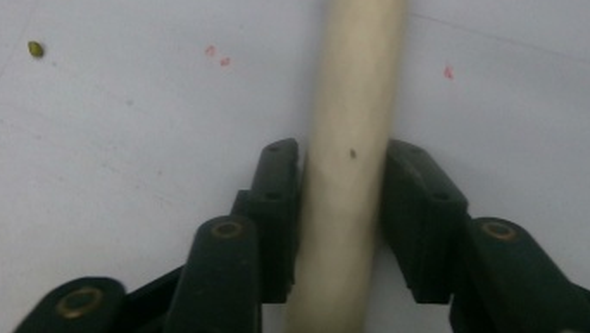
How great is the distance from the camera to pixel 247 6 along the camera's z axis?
12.4 centimetres

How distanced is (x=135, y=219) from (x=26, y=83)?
0.187 ft

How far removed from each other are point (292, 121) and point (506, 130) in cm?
6.8

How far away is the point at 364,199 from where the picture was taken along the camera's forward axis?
8.4 cm

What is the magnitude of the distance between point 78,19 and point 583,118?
0.167 m

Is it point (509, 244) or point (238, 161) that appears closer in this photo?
point (509, 244)

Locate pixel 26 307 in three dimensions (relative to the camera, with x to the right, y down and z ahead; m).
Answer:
(-0.075, 0.040, 0.109)

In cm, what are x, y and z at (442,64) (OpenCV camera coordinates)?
(4.8, -3.3, 11.9)

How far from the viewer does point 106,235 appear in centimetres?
11.2

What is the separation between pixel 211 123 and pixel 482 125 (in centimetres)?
8.5

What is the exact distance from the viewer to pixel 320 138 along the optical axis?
0.088 metres

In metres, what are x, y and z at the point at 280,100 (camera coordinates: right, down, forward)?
(-0.004, -0.021, 0.118)

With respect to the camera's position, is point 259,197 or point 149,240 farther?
point 149,240

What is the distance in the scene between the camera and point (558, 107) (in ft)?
0.381

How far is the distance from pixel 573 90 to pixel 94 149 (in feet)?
0.502

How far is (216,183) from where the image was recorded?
0.114m

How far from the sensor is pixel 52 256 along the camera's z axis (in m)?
0.111

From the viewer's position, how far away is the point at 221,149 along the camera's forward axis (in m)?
0.116

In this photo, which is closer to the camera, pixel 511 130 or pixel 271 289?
pixel 271 289

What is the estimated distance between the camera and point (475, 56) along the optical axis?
12.0cm

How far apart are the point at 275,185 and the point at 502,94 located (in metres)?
0.085
